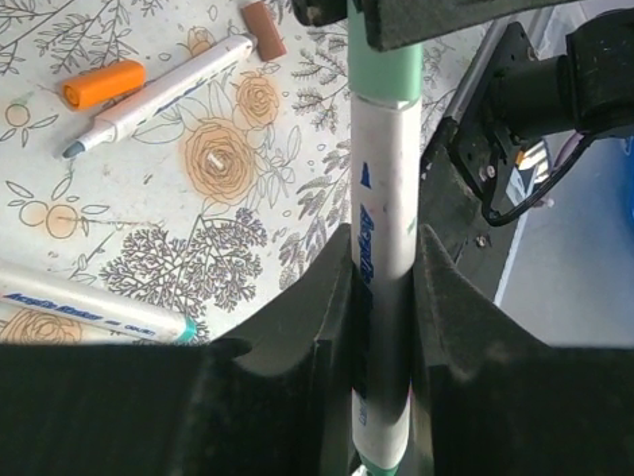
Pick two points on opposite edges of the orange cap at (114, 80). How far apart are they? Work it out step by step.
Real span ≈ 3.3 cm
Endpoints: (63, 98), (145, 70)
Apparent span = √((145 − 63)² + (98 − 70)²) = 87 px
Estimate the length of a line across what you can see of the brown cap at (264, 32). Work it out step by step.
Real span ≈ 3.1 cm
Endpoints: (251, 2), (275, 58)
Apparent span = √((275 − 251)² + (58 − 2)²) = 61 px
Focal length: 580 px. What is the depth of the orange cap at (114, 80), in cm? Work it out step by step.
Distance from the camera = focal length × real span / apparent span = 580 × 3.3 / 87 = 22.0 cm
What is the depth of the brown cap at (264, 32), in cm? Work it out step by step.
Distance from the camera = focal length × real span / apparent span = 580 × 3.1 / 61 = 29.5 cm
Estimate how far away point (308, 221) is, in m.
0.31
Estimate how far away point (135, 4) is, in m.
0.26
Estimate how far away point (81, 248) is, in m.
0.22
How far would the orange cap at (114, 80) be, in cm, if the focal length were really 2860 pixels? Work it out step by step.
Distance from the camera = focal length × real span / apparent span = 2860 × 3.3 / 87 = 108.5 cm
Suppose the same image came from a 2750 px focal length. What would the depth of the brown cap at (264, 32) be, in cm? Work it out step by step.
Distance from the camera = focal length × real span / apparent span = 2750 × 3.1 / 61 = 139.8 cm
